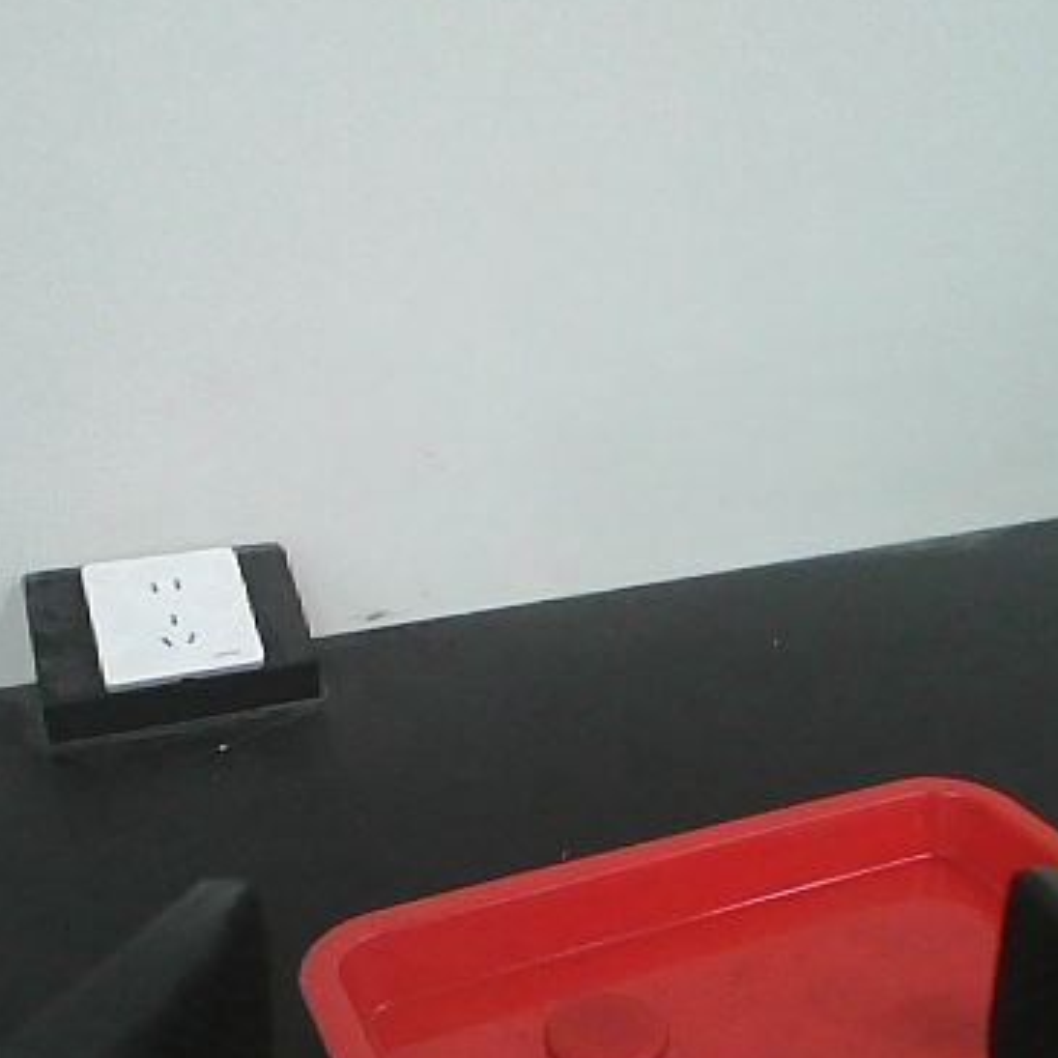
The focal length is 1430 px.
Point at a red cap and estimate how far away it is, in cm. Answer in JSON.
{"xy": [604, 1039], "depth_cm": 43.5}
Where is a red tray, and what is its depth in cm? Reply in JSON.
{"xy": [810, 943], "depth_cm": 61.2}
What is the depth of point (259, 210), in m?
0.813
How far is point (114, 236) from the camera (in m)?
0.787
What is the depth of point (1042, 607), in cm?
97.7
